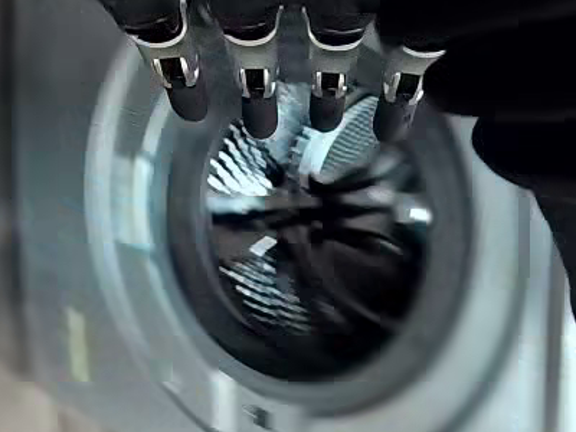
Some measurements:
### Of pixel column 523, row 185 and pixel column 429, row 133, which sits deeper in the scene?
Pixel column 429, row 133.

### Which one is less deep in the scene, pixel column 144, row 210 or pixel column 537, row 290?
Pixel column 537, row 290.

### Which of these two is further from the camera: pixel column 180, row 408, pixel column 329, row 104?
Pixel column 180, row 408.

